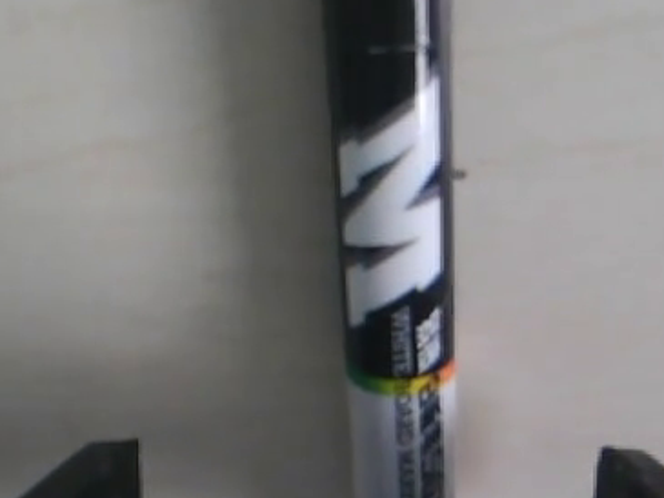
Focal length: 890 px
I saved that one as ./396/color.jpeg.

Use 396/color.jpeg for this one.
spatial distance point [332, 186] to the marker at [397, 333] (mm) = 21
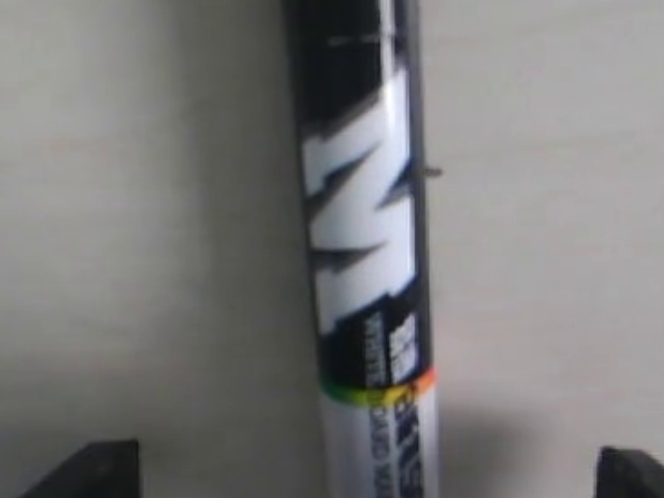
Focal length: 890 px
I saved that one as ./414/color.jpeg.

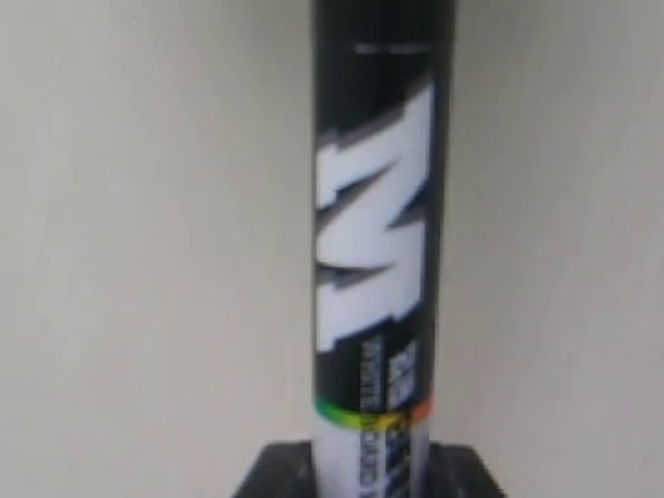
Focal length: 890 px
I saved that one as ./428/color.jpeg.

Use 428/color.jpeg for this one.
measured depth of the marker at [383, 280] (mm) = 87
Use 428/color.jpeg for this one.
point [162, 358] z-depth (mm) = 176
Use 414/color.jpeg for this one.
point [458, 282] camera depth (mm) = 108
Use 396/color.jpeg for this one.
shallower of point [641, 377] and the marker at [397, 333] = marker at [397, 333]
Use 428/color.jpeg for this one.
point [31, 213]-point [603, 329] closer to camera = point [603, 329]
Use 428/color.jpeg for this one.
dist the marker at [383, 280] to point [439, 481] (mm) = 29
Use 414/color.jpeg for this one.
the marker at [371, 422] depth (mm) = 98
